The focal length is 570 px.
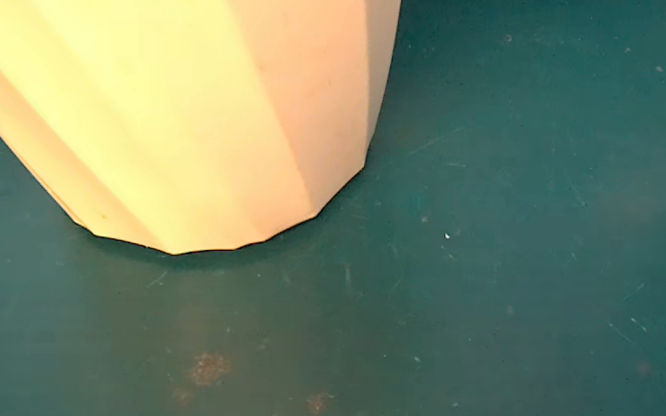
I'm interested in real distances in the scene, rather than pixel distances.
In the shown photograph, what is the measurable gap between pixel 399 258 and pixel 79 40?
0.134m

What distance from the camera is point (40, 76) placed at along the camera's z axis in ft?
0.544

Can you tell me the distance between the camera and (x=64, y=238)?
24.6cm

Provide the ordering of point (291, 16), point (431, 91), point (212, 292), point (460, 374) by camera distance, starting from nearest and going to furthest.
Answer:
1. point (291, 16)
2. point (460, 374)
3. point (212, 292)
4. point (431, 91)

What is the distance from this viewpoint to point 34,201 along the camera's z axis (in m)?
0.264

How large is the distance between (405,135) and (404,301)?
0.322ft

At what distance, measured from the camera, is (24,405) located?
7.56 inches

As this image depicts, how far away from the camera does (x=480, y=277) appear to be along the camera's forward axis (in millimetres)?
224

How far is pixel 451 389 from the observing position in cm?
19.0

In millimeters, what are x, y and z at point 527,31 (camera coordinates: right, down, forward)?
(118, -97, 353)

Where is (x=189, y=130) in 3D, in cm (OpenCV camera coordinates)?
(-4.3, -2.1, 18.0)

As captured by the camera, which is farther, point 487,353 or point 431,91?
point 431,91

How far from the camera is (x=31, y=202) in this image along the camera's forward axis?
26.3cm

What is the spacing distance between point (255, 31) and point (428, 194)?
0.121 meters

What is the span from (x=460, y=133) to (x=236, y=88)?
0.486 ft

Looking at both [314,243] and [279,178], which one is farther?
[314,243]

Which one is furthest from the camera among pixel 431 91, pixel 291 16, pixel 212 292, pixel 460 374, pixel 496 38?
pixel 496 38

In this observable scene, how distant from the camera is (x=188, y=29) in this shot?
0.156 metres

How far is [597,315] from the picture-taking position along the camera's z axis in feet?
0.686

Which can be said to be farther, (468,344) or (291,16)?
(468,344)

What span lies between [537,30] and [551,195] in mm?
139

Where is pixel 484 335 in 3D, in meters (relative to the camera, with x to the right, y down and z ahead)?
(0.057, 0.045, 0.205)
